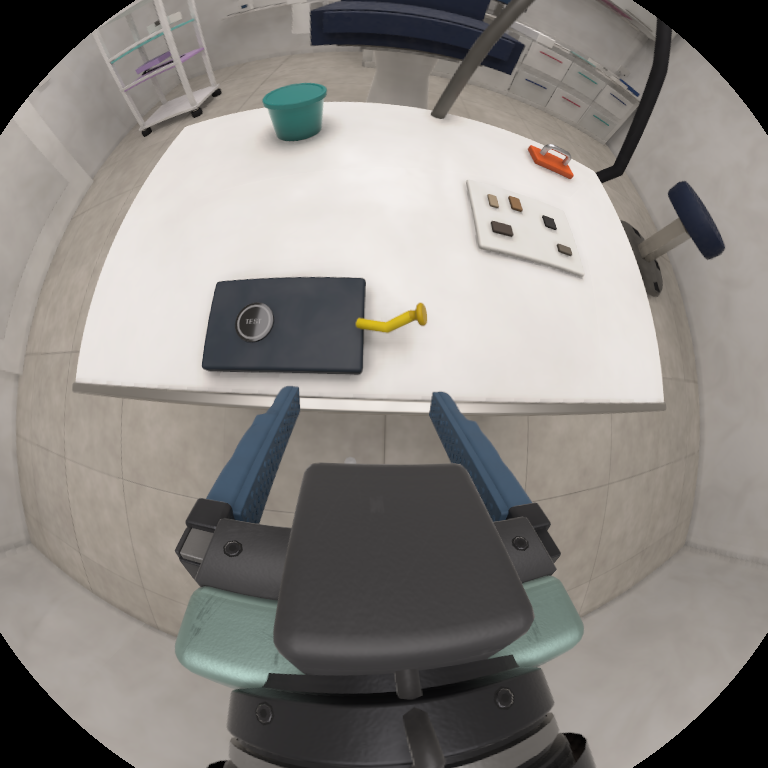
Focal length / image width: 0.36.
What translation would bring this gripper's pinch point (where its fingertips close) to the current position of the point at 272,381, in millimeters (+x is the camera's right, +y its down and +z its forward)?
(-95, -13, 81)

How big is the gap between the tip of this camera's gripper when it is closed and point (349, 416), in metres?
0.808

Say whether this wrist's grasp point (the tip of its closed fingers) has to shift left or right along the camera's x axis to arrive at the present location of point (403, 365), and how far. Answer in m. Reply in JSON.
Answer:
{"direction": "right", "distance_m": 0.030}

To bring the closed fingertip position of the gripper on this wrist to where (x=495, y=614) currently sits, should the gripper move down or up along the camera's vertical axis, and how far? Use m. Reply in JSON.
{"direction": "down", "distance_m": 0.016}

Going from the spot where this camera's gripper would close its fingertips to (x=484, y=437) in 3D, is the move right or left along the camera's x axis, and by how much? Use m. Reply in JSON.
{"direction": "right", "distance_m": 0.058}

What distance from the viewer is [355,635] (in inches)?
0.79

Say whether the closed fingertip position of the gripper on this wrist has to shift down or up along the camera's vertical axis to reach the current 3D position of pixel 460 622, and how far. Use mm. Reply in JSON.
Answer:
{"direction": "down", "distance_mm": 16}

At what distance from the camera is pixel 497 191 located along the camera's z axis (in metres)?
0.305

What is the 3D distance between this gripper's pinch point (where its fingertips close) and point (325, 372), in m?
0.089

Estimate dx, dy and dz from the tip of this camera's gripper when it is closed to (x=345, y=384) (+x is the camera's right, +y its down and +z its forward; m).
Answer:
(-0.025, -0.010, 0.088)

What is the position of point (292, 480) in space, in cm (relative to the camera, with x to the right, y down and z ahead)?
(-32.7, 34.5, 90.9)

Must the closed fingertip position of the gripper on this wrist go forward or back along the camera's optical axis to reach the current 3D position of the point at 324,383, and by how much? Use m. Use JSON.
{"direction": "forward", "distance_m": 0.086}

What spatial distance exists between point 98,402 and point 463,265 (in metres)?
1.603

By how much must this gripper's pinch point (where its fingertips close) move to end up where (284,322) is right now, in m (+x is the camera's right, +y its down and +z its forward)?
(-0.081, -0.068, 0.072)

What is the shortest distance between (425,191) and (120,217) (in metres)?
2.055

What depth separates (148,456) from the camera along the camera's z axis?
2.763 ft

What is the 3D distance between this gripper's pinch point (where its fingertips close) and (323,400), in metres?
0.091

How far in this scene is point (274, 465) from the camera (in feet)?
0.349

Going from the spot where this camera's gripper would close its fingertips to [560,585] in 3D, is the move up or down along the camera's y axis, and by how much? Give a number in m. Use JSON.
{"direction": "down", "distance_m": 0.034}

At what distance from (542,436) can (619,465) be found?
2.107 ft
